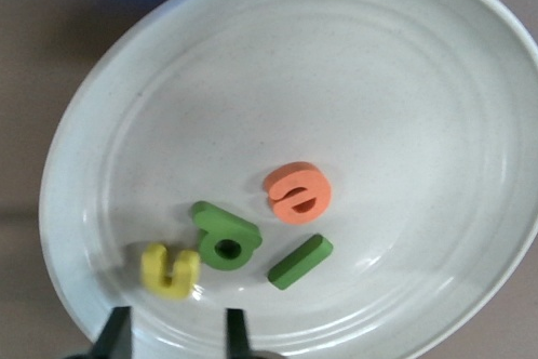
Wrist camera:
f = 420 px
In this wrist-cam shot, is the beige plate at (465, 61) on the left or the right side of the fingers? right
